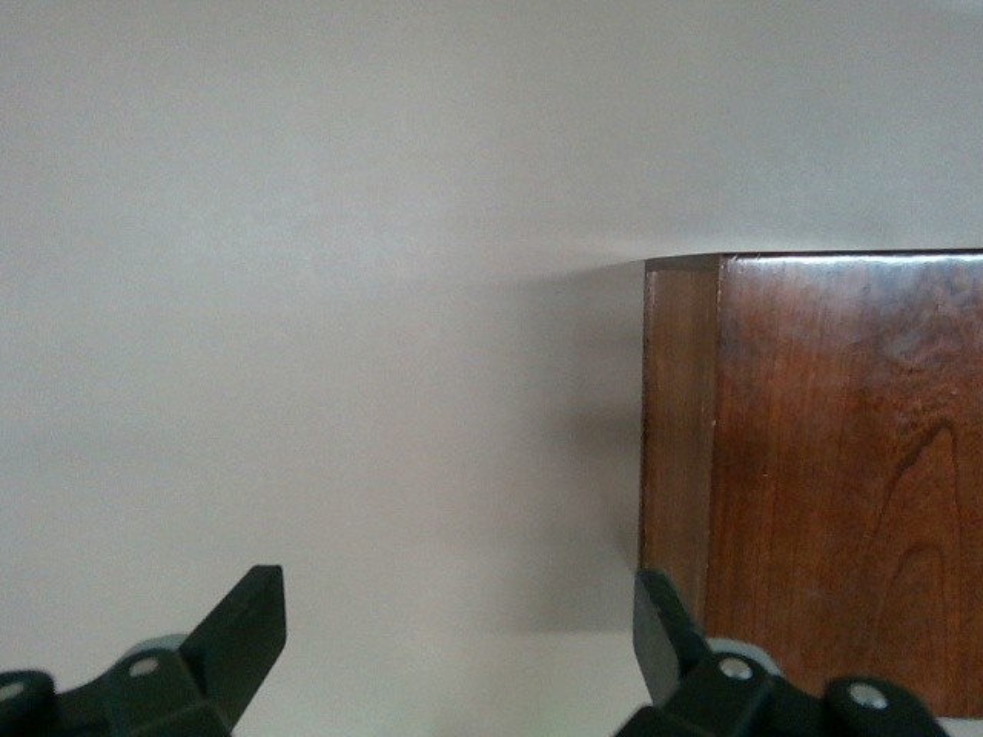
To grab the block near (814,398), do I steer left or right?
Confirmed: right.

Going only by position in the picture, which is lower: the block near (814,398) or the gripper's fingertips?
In the picture, the gripper's fingertips appear lower than the block near (814,398).

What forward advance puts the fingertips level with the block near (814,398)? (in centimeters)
24.2 cm ahead.

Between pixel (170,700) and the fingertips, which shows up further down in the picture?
In the picture, pixel (170,700) appears further down.

